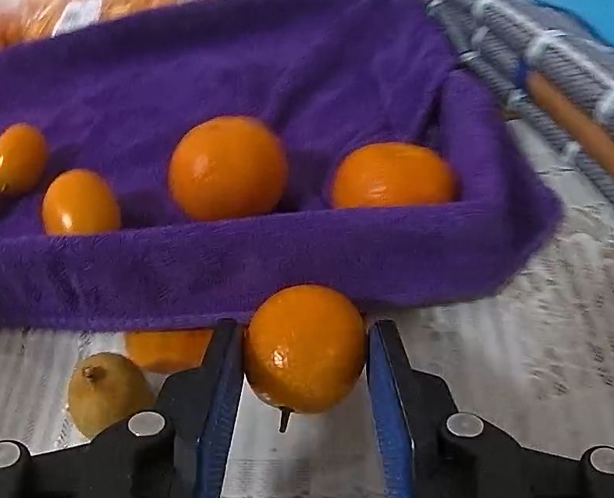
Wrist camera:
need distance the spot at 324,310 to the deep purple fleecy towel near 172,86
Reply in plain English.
Roughly 201 mm.
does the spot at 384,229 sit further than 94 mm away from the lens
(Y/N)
Y
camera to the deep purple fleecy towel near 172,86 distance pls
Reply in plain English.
Maybe 261 mm.
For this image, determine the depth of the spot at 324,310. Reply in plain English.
Roughly 114 mm from the viewpoint.
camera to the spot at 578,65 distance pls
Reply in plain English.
It's roughly 155 mm from the lens.
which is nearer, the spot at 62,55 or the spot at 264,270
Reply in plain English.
The spot at 264,270 is nearer the lens.
